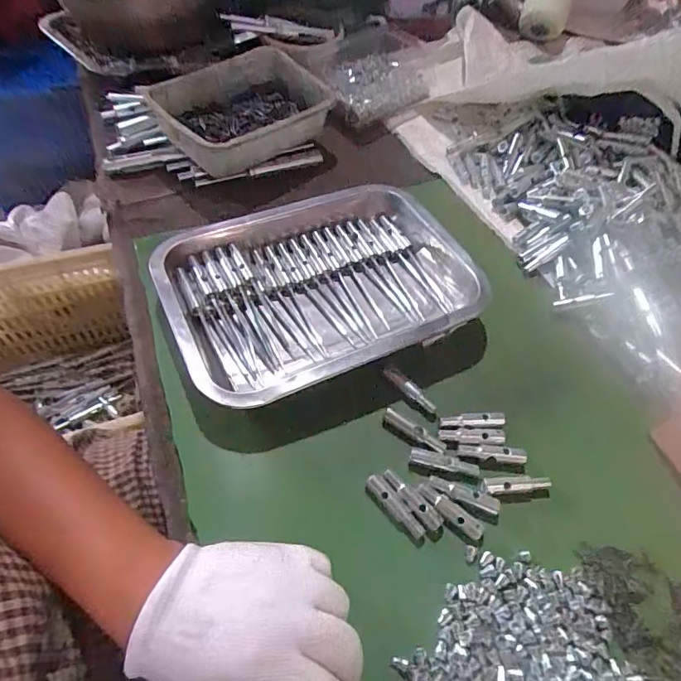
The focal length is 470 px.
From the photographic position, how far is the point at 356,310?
1.422ft

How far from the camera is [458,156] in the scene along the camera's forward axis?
0.557 meters

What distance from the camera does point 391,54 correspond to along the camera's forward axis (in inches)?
26.11

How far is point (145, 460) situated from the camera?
438 millimetres

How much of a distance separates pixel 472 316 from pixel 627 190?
0.870 ft

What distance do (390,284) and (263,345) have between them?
138 mm

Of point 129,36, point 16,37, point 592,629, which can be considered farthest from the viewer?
point 16,37

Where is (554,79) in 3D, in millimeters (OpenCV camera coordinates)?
(232, -283, 512)

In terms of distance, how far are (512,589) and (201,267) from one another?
339 mm

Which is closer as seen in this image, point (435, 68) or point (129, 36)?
point (129, 36)

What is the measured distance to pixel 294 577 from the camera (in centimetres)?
26.1

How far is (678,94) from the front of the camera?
1.669 feet

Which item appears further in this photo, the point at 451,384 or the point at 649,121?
the point at 649,121

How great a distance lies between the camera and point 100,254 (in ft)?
2.770

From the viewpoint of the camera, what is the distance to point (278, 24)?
64.8 centimetres

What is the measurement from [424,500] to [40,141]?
1.153 m

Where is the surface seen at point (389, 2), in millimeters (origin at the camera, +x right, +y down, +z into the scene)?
(78, -537, 751)

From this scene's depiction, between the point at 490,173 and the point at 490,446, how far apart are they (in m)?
0.332

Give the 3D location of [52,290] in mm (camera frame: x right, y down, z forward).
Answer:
(-539, -94, 885)

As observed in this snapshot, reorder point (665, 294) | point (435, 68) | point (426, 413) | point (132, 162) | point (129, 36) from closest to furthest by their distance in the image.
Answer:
point (426, 413)
point (665, 294)
point (132, 162)
point (129, 36)
point (435, 68)

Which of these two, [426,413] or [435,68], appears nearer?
[426,413]

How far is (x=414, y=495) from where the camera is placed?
0.332 metres

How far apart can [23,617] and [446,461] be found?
0.264m
